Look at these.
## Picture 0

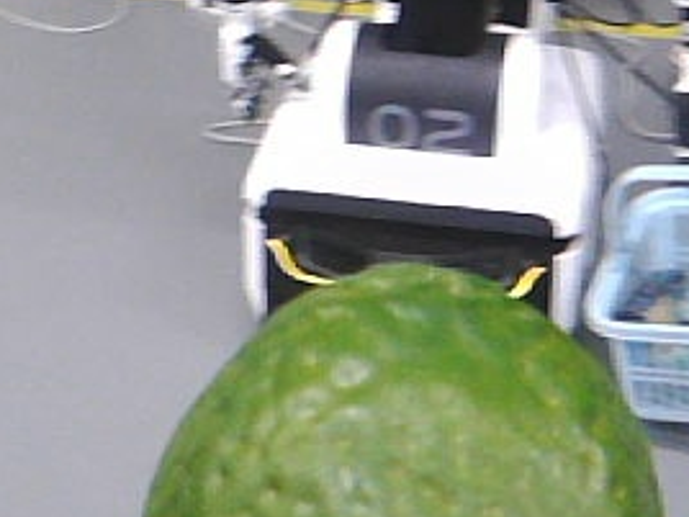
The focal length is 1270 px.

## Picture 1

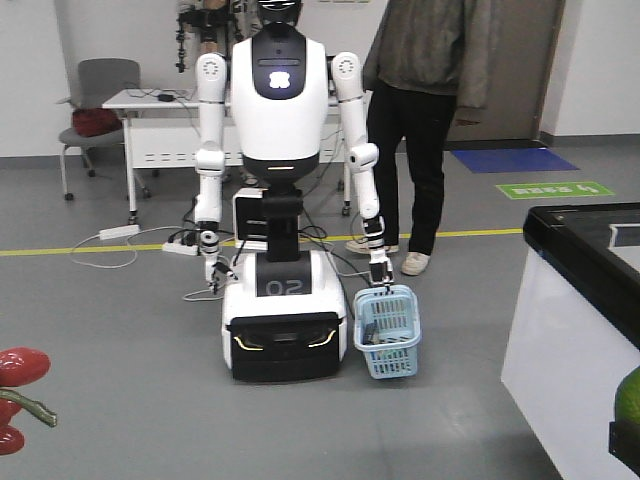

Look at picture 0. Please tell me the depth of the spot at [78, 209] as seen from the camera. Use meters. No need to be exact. 2.2 m
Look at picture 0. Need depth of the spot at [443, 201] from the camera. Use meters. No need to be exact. 1.6 m
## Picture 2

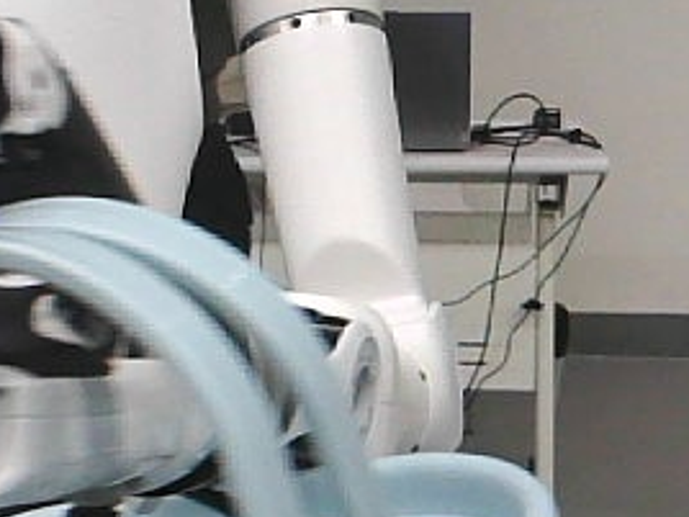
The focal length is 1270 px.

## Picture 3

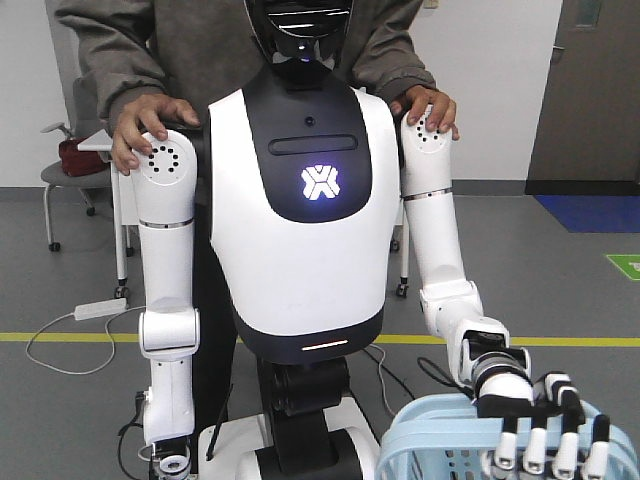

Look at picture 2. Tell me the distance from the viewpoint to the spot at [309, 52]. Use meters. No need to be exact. 0.6 m
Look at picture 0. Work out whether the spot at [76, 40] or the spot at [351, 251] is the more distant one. the spot at [76, 40]
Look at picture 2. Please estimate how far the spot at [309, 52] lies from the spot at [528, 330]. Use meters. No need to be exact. 1.6 m
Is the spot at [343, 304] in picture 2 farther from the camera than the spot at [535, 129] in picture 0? nope
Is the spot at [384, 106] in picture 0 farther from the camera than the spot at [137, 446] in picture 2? yep
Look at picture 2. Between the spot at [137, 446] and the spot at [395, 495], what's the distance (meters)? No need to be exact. 0.1 m
